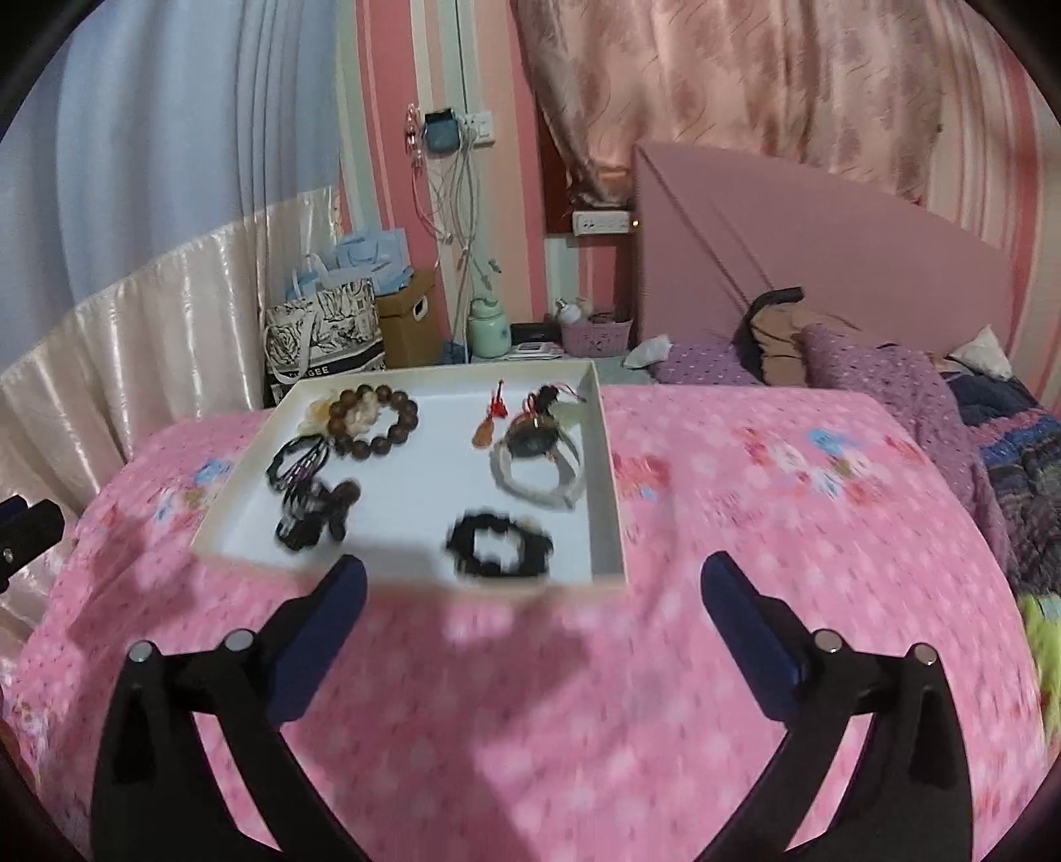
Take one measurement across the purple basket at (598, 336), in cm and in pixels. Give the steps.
True span: about 17.8 cm
Edges: (561, 335), (628, 335)
Span in pixels = 628 - 561 = 67 px
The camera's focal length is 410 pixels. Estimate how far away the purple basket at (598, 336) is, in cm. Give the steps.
Distance from the camera = focal length * true span / span in pixels = 410 * 17.8 / 67 = 108.9 cm
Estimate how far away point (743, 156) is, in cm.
76.0
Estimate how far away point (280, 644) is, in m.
0.063
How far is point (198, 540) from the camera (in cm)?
24.2
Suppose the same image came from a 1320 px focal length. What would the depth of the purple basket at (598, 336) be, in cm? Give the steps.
Distance from the camera = focal length * true span / span in pixels = 1320 * 17.8 / 67 = 350.7 cm
